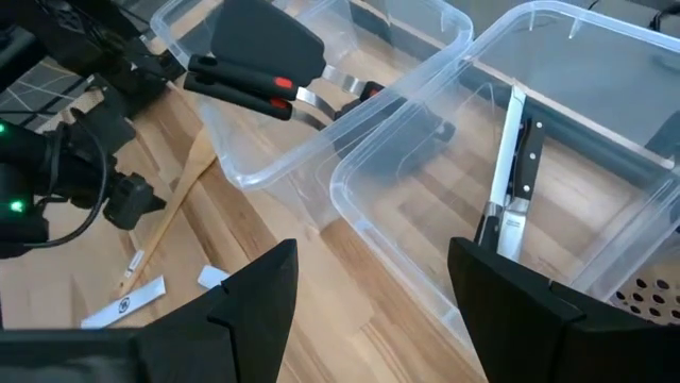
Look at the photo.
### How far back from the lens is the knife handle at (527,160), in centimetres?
35.4 centimeters or so.

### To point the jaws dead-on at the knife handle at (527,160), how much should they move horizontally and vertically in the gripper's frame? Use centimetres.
Shift 17.7 centimeters to the right and 3.9 centimeters down.

